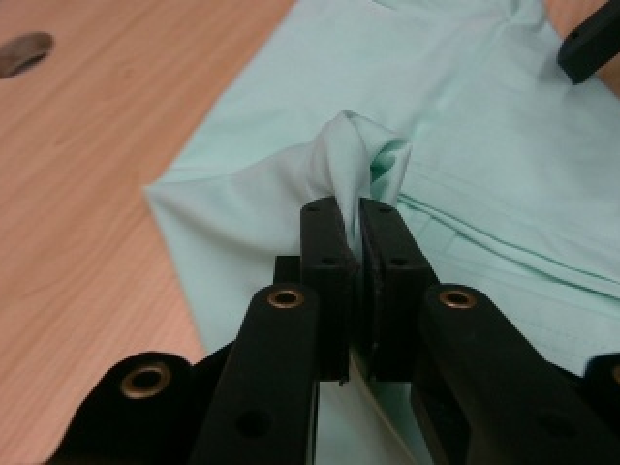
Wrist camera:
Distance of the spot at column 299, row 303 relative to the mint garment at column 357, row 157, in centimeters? approx. 8 cm
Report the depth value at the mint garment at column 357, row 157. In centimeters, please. approx. 14 cm
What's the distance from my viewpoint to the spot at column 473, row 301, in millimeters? approx. 75 mm
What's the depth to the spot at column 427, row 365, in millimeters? approx. 75 mm
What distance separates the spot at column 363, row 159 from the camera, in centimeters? approx. 14 cm
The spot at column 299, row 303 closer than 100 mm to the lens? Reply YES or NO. YES
